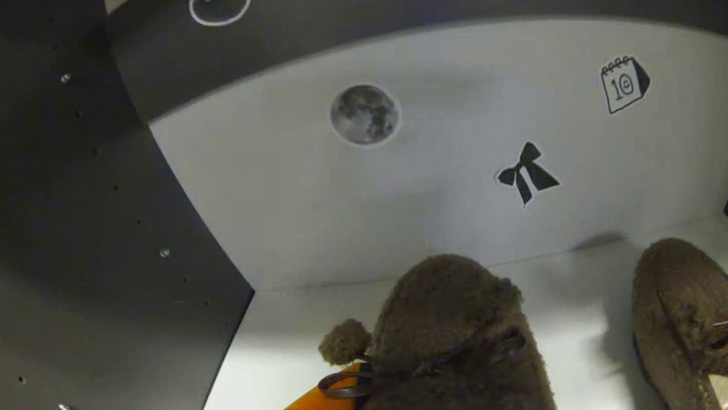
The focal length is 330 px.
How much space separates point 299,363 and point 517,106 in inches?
9.61

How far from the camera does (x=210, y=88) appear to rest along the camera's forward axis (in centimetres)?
16.8

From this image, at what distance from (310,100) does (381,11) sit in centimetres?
6.8

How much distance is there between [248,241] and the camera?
9.58 inches

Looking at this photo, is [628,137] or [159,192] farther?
[159,192]

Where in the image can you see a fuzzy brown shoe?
(453,345)

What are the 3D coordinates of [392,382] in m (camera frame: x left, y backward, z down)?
(-0.010, -0.101, 0.074)

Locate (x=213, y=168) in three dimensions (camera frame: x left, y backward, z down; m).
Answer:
(0.105, -0.204, -0.029)

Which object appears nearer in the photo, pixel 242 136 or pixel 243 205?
pixel 242 136

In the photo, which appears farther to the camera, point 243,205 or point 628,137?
point 243,205

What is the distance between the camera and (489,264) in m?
0.232

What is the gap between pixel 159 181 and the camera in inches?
7.94

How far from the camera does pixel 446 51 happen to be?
0.145 m

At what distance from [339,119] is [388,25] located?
0.217ft

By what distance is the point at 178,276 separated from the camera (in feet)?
0.670

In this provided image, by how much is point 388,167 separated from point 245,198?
0.104 metres

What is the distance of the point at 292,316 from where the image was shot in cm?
25.2

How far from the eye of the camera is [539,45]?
0.133 m
